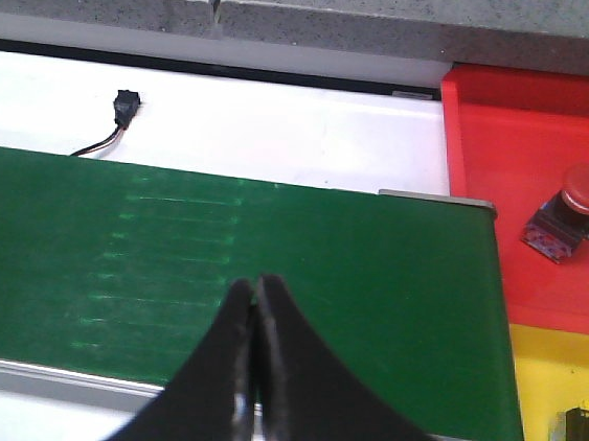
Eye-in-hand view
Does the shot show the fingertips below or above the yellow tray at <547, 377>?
Above.

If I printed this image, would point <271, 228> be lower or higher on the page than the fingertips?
Higher.

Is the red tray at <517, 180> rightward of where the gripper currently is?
Yes.

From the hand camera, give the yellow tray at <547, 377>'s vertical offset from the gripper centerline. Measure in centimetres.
down by 17.8

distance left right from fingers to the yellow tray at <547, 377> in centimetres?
right by 19.5

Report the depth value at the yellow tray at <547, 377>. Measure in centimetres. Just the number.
35.0

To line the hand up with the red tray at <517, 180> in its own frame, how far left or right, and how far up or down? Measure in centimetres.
right by 22.6; down by 8.9

